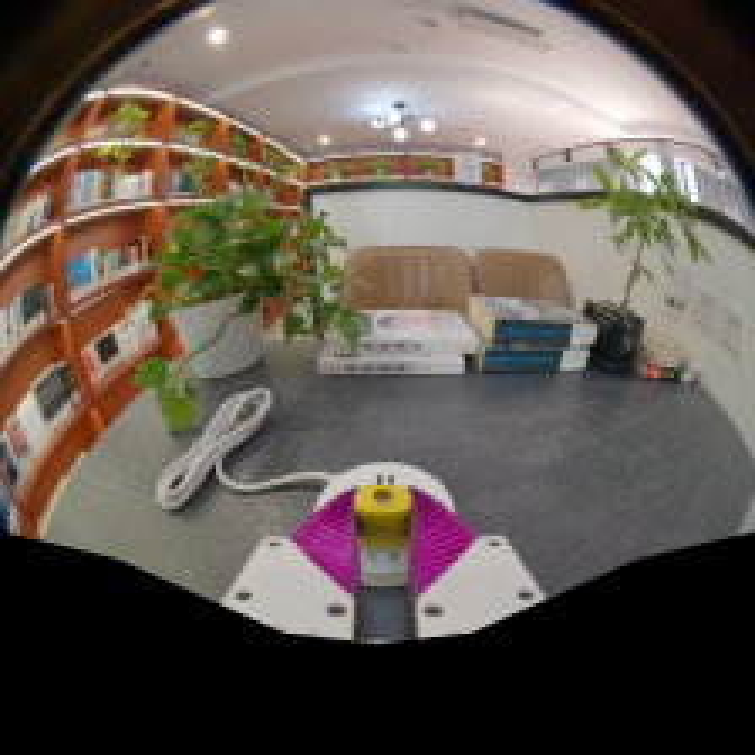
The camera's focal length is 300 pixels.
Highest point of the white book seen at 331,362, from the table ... 26 mm
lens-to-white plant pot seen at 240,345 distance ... 437 mm
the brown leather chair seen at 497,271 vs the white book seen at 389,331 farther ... the brown leather chair
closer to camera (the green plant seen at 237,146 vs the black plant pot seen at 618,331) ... the black plant pot
